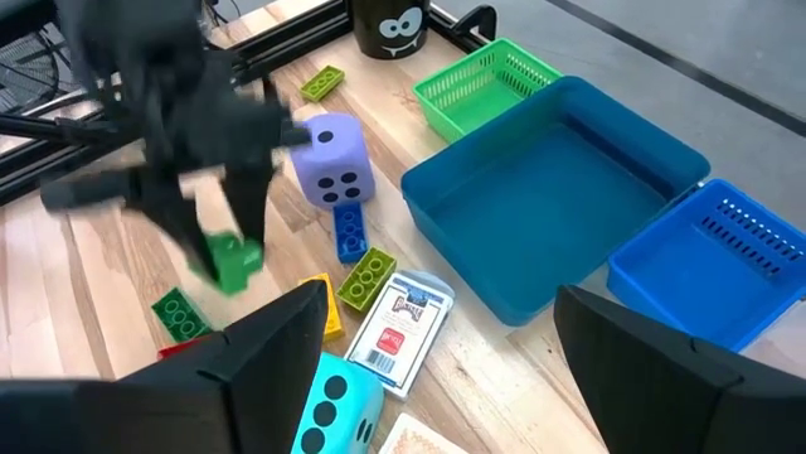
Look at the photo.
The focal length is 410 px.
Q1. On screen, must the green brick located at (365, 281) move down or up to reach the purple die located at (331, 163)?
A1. Up.

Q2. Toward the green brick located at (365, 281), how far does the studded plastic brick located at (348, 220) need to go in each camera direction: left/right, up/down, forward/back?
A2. 23 mm right, 64 mm down, 36 mm back.

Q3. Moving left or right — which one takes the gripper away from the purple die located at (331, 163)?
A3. Right.

